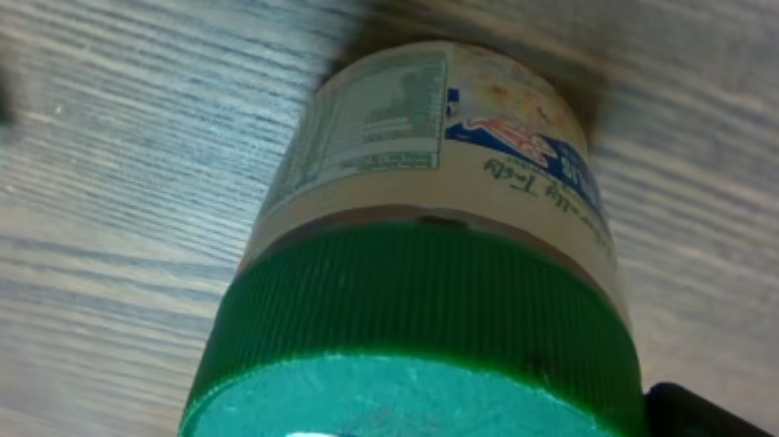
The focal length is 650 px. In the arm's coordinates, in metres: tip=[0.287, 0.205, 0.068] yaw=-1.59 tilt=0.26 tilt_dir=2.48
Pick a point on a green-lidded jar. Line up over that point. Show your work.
Green-lidded jar: pixel (414, 408)
Where the gripper would land: (324, 414)
Offset right in the image ≈ 0.013 m
Offset up in the image ≈ 0.014 m
Image right, in the arm's axes = (cos(yaw), sin(yaw)) = (cos(-1.59), sin(-1.59)) = (-0.019, -1.000)
Image up, in the arm's axes = (-sin(yaw), cos(yaw)) = (1.000, -0.019)
Move = offset right × image right + offset up × image up = 0.013 × (-0.019, -1.000) + 0.014 × (1.000, -0.019) = (0.014, -0.013) m
New position = tip + move = (0.287, 0.205) + (0.014, -0.013) = (0.301, 0.192) m
Length of the move = √(0.014² + (-0.013)²) = 0.019 m
Lined up already (within 0.02 m)? 0.019 < 0.02, so yes
